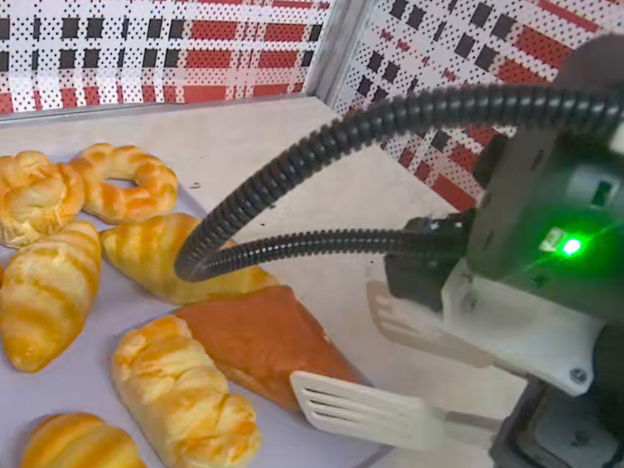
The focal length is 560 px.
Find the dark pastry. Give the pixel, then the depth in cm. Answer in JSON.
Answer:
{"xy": [264, 336], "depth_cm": 38.9}

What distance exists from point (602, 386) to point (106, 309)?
30.4cm

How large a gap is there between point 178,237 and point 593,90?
0.31 metres

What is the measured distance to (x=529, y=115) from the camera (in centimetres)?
17.1

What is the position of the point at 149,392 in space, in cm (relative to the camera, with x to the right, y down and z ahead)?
(-9.9, 9.1, 32.3)

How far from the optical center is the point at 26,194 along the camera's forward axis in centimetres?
39.5

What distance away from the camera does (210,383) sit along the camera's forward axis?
33.4 centimetres

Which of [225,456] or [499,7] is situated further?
[499,7]

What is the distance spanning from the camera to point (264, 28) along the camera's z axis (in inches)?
31.23

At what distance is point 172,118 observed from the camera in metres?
0.67

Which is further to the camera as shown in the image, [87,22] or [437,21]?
[437,21]

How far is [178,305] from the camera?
43.4 cm

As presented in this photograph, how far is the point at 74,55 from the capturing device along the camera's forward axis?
625 mm

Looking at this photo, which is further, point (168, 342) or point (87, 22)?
point (87, 22)

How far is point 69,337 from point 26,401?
0.05 meters

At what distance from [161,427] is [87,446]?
0.185 ft

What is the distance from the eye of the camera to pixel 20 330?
0.32 meters

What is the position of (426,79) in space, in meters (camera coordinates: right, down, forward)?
(0.131, -0.180, 0.813)
